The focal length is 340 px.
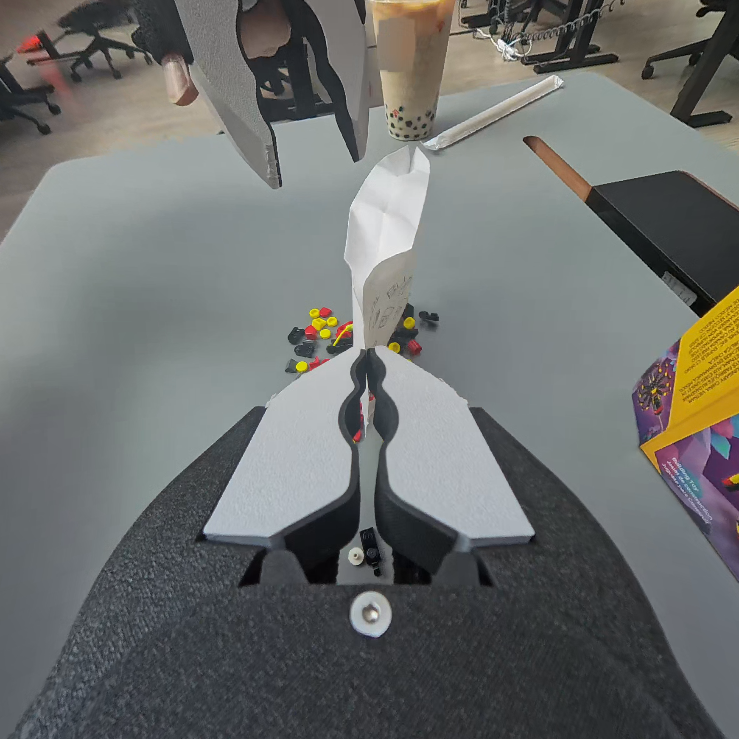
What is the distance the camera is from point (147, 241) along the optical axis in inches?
13.56

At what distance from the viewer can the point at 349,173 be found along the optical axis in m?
0.389

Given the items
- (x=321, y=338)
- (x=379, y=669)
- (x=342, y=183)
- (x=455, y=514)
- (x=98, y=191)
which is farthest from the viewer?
(x=98, y=191)

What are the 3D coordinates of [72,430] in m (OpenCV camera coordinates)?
(-0.199, 0.041, 0.228)

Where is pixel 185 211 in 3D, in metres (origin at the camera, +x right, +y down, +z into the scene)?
(-0.197, -0.168, 0.371)

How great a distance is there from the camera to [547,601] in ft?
0.176

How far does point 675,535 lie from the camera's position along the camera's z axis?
0.548 ft

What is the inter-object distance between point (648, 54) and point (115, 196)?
356.5cm

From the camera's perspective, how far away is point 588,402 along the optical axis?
0.691 ft

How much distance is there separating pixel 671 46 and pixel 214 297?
3810 mm

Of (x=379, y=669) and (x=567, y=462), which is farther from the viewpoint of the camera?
(x=567, y=462)

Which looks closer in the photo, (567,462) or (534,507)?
(534,507)

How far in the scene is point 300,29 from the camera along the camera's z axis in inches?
7.07

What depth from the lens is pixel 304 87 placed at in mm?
1313

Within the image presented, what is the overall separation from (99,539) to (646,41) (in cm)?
403.1

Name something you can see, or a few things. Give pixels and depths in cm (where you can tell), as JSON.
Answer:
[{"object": "drink cup", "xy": [410, 54]}, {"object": "black box", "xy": [685, 226], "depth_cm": 29.4}, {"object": "wrapped straw", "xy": [496, 111], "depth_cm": 42.5}]

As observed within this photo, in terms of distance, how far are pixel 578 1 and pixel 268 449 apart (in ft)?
11.673

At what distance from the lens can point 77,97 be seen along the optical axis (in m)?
2.819
